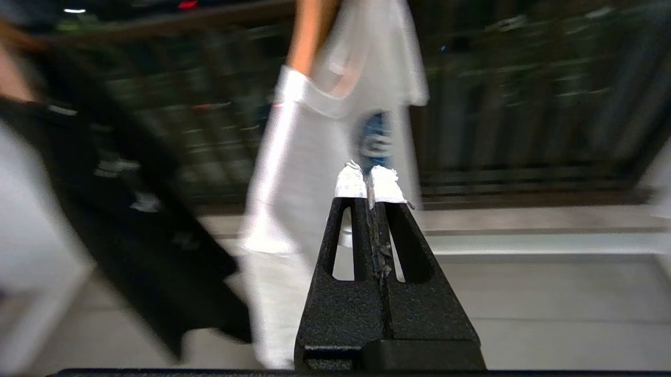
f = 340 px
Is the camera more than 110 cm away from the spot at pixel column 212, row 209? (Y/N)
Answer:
Y
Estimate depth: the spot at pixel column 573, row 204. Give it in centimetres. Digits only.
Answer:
114
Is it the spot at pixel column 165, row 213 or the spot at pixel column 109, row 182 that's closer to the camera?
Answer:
spot at pixel column 109, row 182
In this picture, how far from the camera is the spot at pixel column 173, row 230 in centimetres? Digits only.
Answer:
61
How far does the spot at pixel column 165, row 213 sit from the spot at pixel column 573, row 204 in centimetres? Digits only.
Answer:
124
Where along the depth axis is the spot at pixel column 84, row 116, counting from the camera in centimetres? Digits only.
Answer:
49
